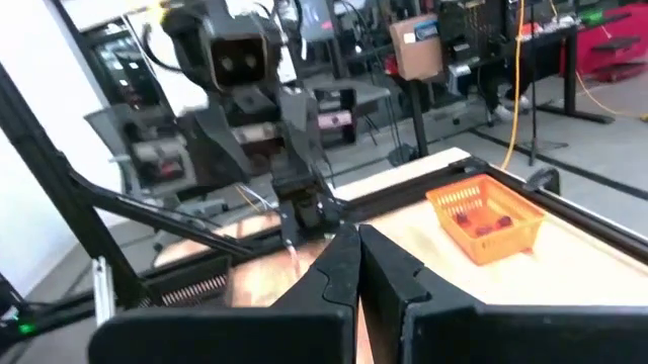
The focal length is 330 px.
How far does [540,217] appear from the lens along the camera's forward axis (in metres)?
0.43

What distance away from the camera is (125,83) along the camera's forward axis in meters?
3.16

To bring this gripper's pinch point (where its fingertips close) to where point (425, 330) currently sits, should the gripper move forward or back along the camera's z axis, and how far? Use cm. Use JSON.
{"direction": "back", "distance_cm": 5.9}

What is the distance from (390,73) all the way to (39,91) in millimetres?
2804

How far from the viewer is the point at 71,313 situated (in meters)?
0.60

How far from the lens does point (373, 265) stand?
0.08 meters

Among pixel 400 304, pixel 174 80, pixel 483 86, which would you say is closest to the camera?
pixel 400 304

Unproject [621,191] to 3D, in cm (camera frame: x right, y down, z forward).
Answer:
(162.0, 5.6, 180.5)

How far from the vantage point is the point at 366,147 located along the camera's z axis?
3.52 m

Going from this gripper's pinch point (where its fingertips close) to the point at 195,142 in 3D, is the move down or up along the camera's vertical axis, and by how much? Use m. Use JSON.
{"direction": "up", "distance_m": 0.048}

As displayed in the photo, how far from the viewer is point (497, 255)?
0.46 metres

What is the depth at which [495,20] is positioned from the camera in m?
2.07

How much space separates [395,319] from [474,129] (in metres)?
3.41

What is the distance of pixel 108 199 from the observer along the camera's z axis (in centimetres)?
54.3

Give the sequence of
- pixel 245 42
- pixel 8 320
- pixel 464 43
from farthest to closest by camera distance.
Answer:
pixel 464 43 → pixel 8 320 → pixel 245 42

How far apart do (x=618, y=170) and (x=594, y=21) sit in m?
1.22

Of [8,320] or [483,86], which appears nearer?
[8,320]

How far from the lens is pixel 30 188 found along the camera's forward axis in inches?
103.52

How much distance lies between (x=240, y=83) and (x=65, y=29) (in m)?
3.69

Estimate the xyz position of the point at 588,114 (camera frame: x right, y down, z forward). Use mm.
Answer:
(2187, -567, 2742)

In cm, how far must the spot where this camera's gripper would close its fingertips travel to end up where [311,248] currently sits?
51.8

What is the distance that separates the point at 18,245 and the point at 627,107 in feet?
16.13

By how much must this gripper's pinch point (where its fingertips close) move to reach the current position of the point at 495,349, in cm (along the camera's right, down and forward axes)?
(0.7, 0.0, -7.4)

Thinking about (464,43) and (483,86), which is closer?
(464,43)

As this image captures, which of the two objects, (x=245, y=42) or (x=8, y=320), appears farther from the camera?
(x=8, y=320)

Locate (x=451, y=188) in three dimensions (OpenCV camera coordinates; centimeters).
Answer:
(20.8, 1.2, 56.4)

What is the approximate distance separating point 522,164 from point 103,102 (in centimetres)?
372.7
